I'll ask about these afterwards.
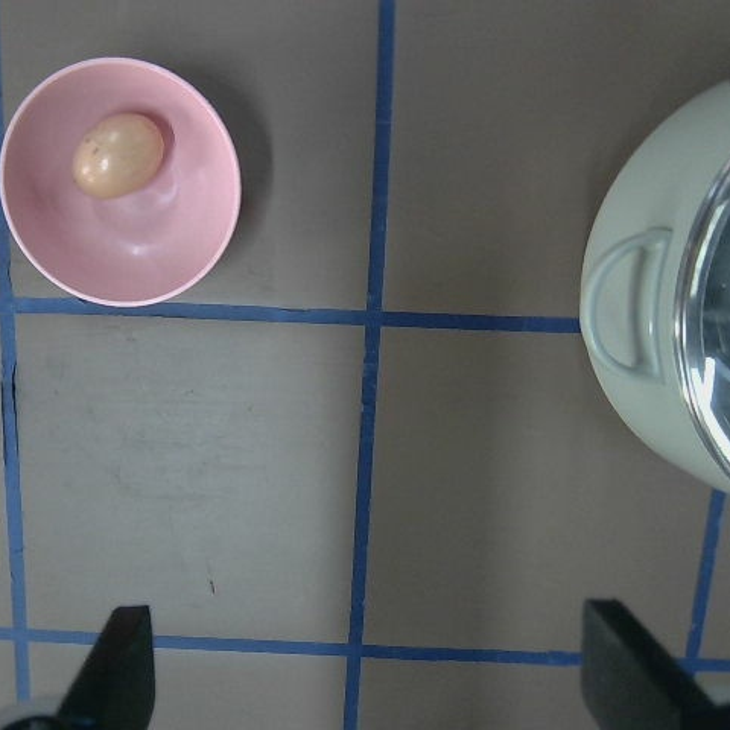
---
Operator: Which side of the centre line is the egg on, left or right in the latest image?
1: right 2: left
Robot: 2
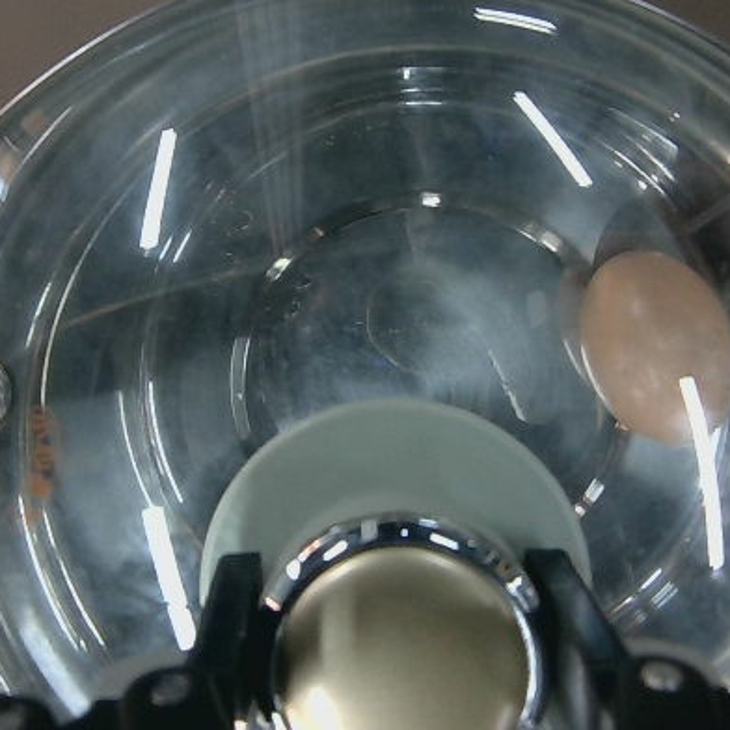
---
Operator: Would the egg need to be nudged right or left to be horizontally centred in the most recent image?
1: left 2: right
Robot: 1
